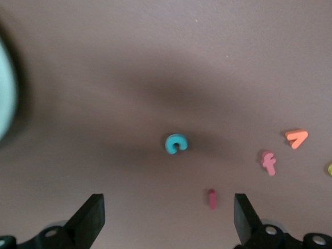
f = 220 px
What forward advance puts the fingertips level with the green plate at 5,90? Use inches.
Moving straight along its axis, the tool tip reaches the level of the green plate at 5,90 after 2.8 in.

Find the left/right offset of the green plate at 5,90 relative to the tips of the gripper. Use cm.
The sideways correction needed to align the end effector with the green plate at 5,90 is 17.5 cm left.

